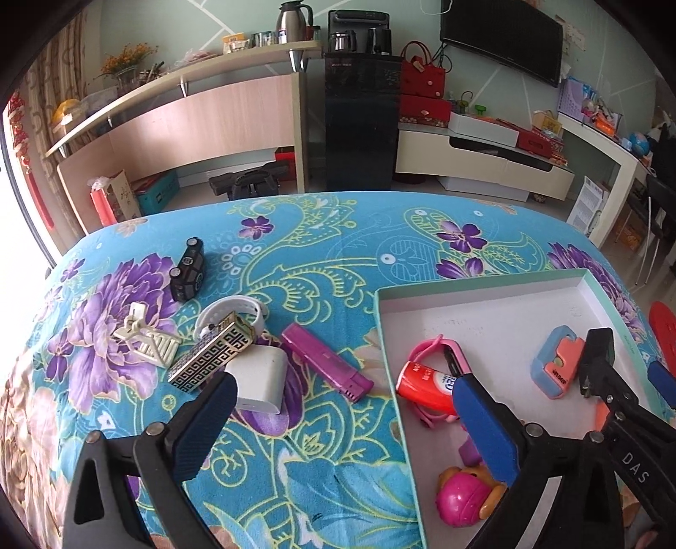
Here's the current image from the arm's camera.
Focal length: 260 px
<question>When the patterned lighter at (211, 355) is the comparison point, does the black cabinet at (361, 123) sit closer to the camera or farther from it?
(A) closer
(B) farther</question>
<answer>(B)</answer>
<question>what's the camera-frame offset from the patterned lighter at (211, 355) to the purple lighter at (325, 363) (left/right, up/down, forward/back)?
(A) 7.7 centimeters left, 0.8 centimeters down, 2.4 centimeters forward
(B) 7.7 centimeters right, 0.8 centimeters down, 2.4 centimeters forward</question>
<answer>(B)</answer>
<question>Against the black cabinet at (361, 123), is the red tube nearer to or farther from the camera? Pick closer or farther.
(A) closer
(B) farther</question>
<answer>(A)</answer>
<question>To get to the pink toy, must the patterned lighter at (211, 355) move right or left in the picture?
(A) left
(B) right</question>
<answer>(B)</answer>
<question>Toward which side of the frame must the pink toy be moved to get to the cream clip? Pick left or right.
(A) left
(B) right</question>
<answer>(A)</answer>
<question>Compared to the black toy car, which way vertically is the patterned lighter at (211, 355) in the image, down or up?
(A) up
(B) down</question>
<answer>(B)</answer>
